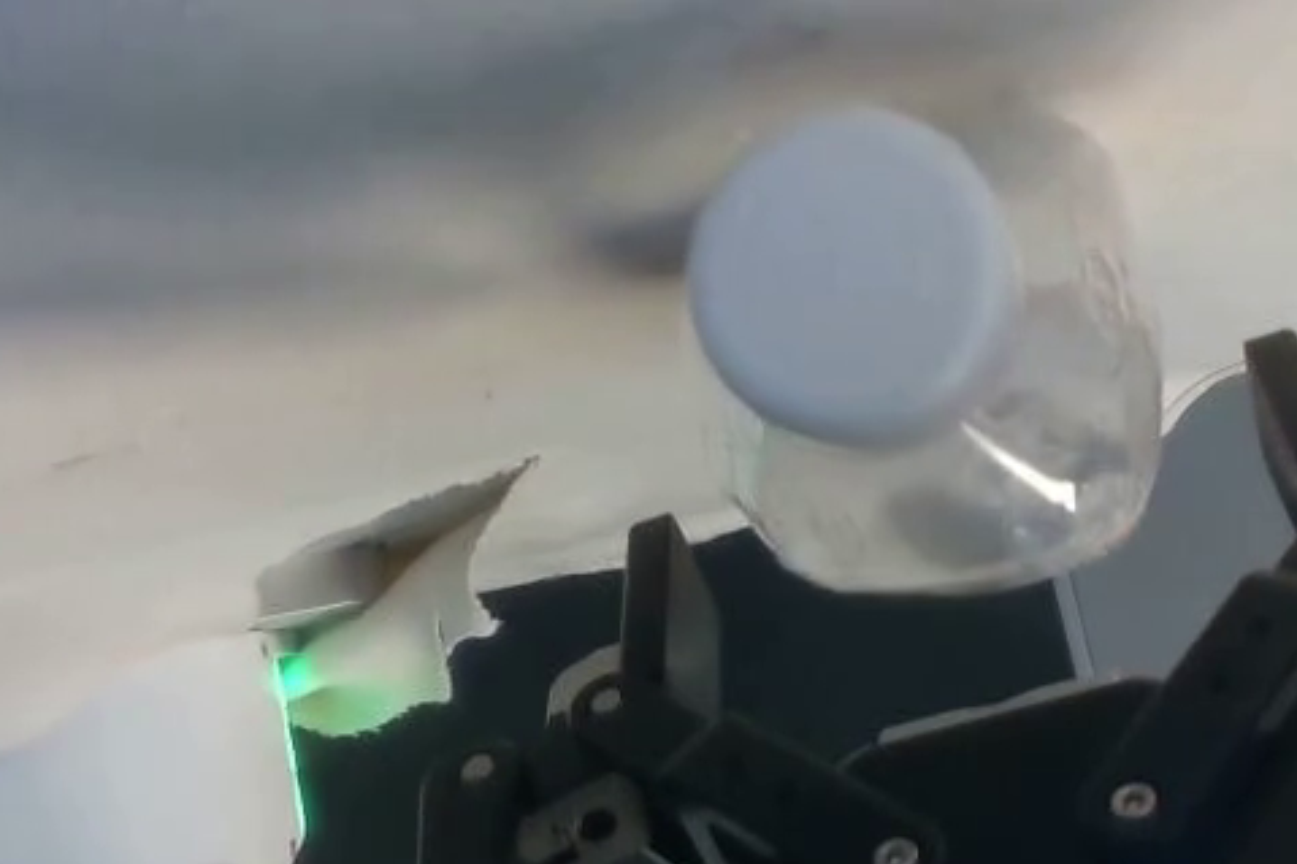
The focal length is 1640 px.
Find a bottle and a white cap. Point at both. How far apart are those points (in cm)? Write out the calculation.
Bottle: pixel (938, 404), depth ≈ 16.2 cm
White cap: pixel (854, 264), depth ≈ 16.1 cm
Gap in the image plane ≈ 1.6 cm
Depth gap = 16.2 - 16.1 = 0.1 cm
Distance = √(gap in the image plane² + depth gap²) = √(1.6² + 0.1²) = 1.6 cm
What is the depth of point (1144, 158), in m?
0.28
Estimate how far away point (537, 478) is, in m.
0.49
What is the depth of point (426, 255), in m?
0.23
